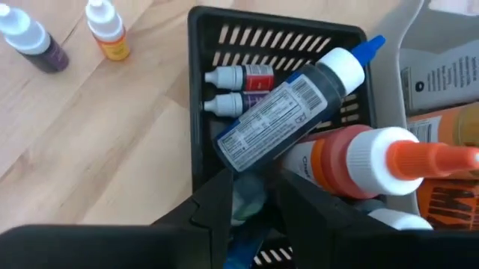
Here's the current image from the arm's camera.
Vertical direction in the photo, the white cap located at 27,36 to the blue-capped bottle located at 303,101: down.
In this picture, the orange-tipped bottle located at 363,161 is positioned, with respect to the white cap located at 27,36, to the right.
With the blue-capped bottle located at 303,101 as the reference, the white cap located at 27,36 lies to the left in the picture.
The answer for where the blue-capped bottle located at 303,101 is vertically in the image relative to the orange-tipped bottle located at 363,161 is up.
toward the blue-capped bottle located at 303,101, the camera-relative depth direction for the orange-tipped bottle located at 363,161: farther
